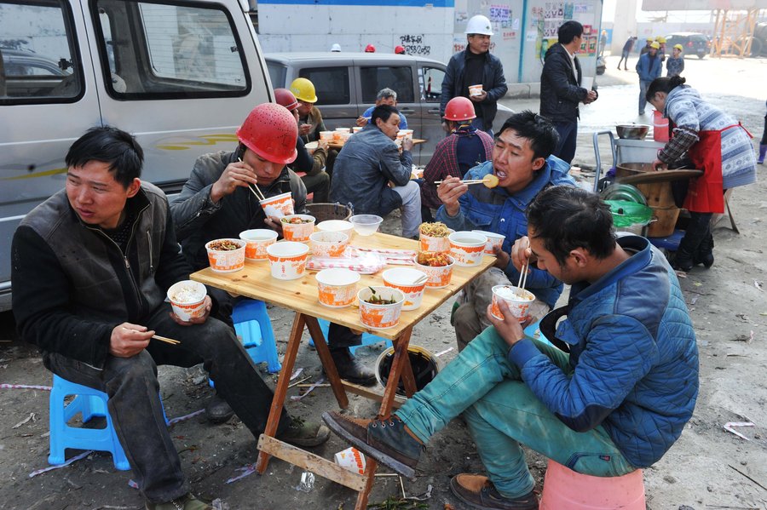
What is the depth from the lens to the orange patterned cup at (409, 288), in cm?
227.0
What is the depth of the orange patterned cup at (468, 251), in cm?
264.5
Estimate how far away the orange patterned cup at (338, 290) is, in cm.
223.4
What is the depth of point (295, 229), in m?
2.752
